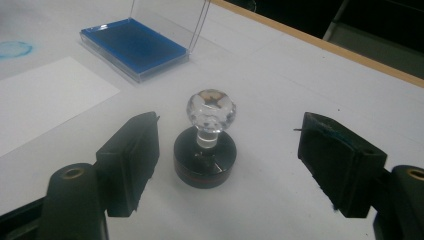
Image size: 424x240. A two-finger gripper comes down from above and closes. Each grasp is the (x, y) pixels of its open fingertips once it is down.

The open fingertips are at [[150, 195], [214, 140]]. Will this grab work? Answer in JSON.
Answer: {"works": false, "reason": "finger_hits_object"}

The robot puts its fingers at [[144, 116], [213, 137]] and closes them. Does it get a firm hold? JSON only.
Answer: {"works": false, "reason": "finger_hits_object"}

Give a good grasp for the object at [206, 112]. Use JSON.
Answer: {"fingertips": [[170, 124], [242, 137]]}

